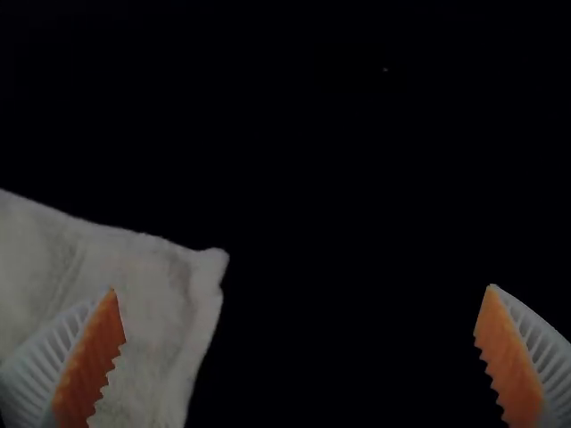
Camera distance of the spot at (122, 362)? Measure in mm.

It's roughly 201mm from the lens.

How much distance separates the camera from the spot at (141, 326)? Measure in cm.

I'd estimate 21.0cm.

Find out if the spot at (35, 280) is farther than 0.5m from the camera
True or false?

False.

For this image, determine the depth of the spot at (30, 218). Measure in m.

0.246m.

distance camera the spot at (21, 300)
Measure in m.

Somewhere near 0.219m.

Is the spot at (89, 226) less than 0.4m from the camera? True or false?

True.

